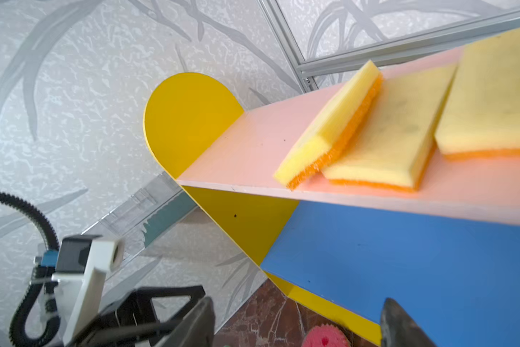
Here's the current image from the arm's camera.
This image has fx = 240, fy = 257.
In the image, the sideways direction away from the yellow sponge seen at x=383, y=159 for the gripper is left.
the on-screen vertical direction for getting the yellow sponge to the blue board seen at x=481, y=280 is down
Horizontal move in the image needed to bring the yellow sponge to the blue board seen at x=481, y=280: right.
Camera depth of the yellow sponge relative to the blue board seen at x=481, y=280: closer.
